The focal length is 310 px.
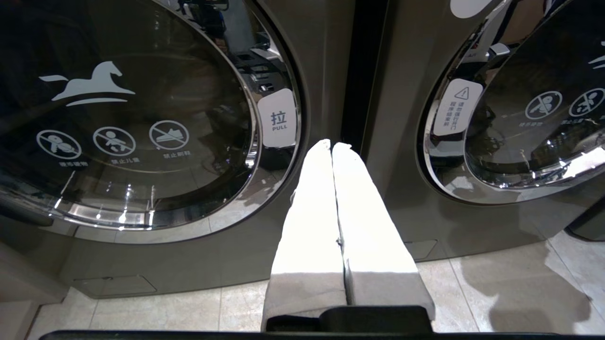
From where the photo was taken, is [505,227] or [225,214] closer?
[225,214]

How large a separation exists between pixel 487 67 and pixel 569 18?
0.345ft

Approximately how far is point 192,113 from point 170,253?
384 mm

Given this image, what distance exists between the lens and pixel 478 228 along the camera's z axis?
78.2cm

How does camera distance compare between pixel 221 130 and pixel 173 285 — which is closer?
pixel 221 130

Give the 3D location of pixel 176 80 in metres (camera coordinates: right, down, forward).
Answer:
(-0.159, -0.117, 0.388)

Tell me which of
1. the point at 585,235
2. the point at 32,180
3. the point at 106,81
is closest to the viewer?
the point at 106,81

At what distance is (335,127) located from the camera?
50.5cm

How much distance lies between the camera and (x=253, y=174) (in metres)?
0.52

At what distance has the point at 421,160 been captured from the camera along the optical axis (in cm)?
54.3

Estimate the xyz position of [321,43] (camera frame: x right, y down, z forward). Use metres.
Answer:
(0.022, -0.158, 0.376)

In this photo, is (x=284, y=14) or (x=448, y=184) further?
(x=448, y=184)

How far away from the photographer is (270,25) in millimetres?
348

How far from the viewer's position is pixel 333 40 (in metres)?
0.38

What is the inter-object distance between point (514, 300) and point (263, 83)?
2.940 feet

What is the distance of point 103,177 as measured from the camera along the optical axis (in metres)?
0.48

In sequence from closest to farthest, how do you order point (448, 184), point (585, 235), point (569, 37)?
point (569, 37), point (448, 184), point (585, 235)

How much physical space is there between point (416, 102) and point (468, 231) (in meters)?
0.49

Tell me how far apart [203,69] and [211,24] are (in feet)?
0.20

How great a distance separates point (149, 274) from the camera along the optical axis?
0.74 meters

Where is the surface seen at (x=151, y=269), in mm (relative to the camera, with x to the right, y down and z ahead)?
(-356, 228, 728)

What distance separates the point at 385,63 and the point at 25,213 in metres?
0.61

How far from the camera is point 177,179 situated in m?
0.52
